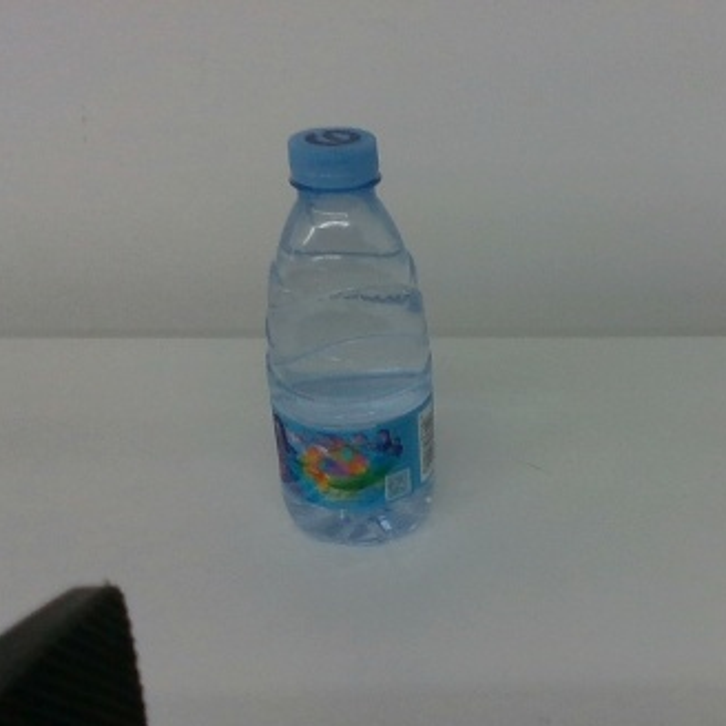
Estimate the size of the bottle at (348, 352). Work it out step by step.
Real size ≈ 16.0 cm
Edge pixels: (339, 128), (356, 544)
Size in pixels = √((356 - 339)² + (544 - 128)²) = 416 px
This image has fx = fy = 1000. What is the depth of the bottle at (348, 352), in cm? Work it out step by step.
Distance = focal length × real size / size in pixels = 1000 × 16.0 / 416 = 38.5 cm
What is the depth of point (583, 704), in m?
0.350
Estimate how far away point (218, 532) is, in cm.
43.3
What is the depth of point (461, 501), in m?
0.456
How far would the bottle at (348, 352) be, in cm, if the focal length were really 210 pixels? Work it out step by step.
Distance = focal length × real size / size in pixels = 210 × 16.0 / 416 = 8.1 cm
